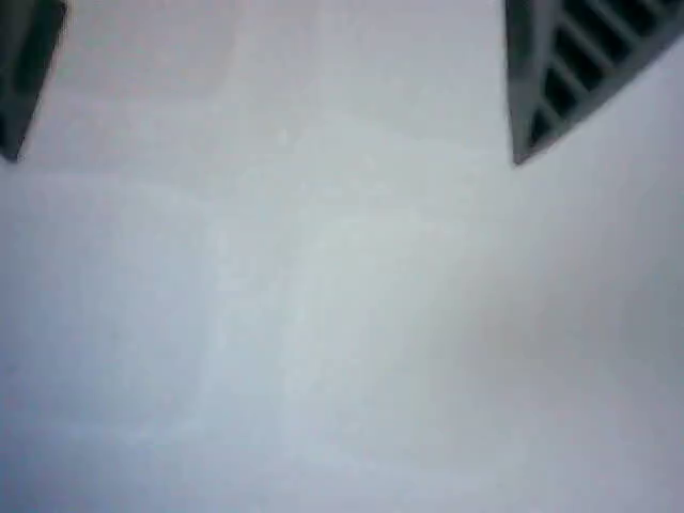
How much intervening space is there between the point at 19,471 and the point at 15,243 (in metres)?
0.108

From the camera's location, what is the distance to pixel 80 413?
22.7 centimetres

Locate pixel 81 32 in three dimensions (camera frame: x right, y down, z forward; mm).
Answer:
(-129, -112, 241)

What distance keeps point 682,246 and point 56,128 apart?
30.2 cm

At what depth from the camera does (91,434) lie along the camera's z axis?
226 mm

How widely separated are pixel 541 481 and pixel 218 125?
0.222 metres

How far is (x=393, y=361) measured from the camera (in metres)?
0.223

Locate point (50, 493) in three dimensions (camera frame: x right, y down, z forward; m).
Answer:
(-0.136, 0.110, 0.225)

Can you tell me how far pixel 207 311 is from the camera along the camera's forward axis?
0.749ft

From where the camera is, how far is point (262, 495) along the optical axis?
0.724ft

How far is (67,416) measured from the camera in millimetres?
227

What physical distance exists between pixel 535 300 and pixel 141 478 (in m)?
0.199

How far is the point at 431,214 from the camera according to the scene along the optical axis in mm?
228

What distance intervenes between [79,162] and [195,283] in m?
0.082

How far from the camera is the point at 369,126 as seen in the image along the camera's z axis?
0.761ft

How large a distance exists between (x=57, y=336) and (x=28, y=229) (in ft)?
0.177

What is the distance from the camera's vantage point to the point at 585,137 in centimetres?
22.7

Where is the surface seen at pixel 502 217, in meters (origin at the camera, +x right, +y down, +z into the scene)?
(0.075, -0.018, 0.226)
